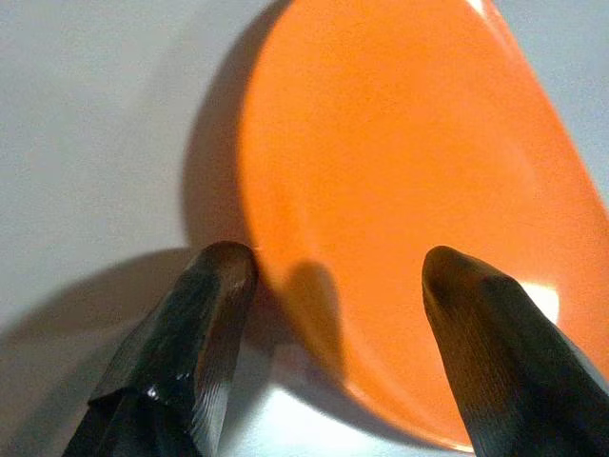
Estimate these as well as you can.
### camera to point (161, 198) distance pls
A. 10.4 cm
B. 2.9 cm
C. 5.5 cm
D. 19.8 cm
A. 10.4 cm

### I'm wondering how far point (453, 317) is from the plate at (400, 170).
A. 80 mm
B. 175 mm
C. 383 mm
A. 80 mm

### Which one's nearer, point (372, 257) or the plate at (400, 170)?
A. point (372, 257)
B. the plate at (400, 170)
A. point (372, 257)

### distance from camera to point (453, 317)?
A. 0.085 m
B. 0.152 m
A. 0.085 m

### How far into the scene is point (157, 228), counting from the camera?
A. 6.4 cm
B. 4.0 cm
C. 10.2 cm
C. 10.2 cm

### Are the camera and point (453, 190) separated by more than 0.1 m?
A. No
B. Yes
B. Yes

